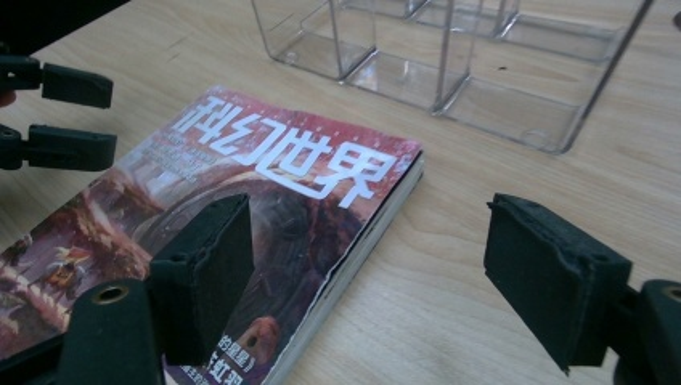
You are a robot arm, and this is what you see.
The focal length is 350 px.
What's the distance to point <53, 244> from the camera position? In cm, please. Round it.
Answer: 21 cm
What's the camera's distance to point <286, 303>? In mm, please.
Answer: 158 mm
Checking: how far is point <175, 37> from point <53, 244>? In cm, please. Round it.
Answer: 24 cm
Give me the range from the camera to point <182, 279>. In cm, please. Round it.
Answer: 7 cm
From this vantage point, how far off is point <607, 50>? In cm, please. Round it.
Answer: 25 cm
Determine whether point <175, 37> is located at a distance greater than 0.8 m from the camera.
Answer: Nope
